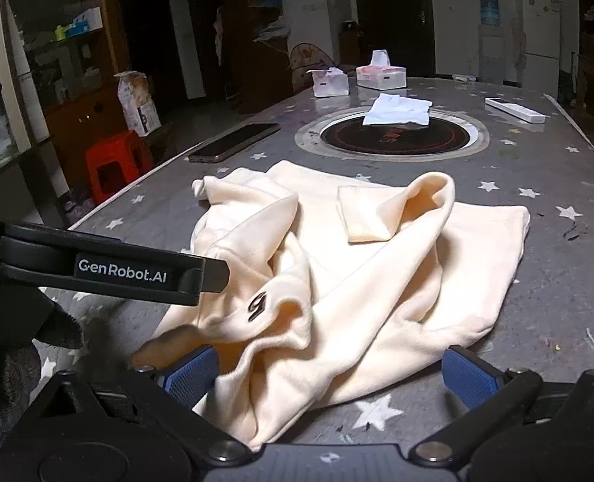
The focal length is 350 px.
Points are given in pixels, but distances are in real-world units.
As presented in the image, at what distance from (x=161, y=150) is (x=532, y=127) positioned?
2314mm

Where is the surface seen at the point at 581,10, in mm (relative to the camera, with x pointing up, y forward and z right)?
(3069, 2620, 3467)

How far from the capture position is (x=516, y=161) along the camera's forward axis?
389 millimetres

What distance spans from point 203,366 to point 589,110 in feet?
15.156

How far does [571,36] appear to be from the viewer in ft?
9.416

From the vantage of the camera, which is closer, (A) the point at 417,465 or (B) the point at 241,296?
(A) the point at 417,465

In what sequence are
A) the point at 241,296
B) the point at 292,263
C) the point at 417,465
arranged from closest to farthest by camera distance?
1. the point at 417,465
2. the point at 241,296
3. the point at 292,263

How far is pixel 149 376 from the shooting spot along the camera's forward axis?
0.290 ft

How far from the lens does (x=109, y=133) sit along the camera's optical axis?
2022mm

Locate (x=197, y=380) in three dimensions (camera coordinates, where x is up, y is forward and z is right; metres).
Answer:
(-0.047, 0.110, -0.034)

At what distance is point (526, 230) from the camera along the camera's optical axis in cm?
25.4

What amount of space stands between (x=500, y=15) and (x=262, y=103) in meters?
3.285

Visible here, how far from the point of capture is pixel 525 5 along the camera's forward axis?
281.1cm

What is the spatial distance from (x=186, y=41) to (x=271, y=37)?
58.35 inches

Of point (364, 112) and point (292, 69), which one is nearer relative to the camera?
point (364, 112)

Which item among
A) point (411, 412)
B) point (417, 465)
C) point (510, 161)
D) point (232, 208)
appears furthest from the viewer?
point (510, 161)

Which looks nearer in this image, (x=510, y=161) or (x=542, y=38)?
(x=510, y=161)

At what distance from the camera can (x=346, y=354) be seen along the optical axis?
165 millimetres

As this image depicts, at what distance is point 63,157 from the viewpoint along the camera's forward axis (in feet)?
5.773

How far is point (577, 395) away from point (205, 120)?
14.090 ft

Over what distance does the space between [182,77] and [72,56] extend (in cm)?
301.3

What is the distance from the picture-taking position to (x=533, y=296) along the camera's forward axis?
203mm

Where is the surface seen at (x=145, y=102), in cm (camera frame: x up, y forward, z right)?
(92.7, 207.4, -101.8)
